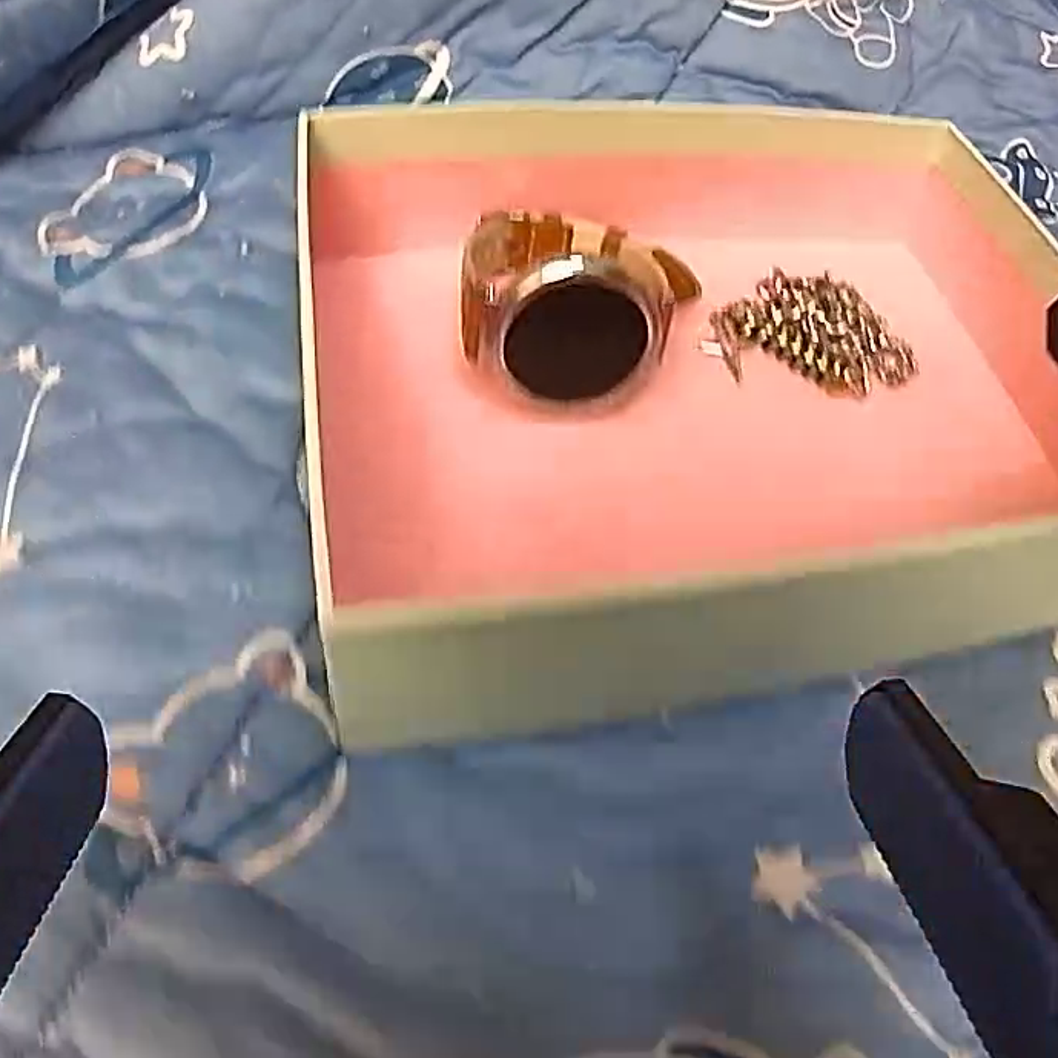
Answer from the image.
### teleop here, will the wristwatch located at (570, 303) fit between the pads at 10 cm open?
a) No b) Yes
b

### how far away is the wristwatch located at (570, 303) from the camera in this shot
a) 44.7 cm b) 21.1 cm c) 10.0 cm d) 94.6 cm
b

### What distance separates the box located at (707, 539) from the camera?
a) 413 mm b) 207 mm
b

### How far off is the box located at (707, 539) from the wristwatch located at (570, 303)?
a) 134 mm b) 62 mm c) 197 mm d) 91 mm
b

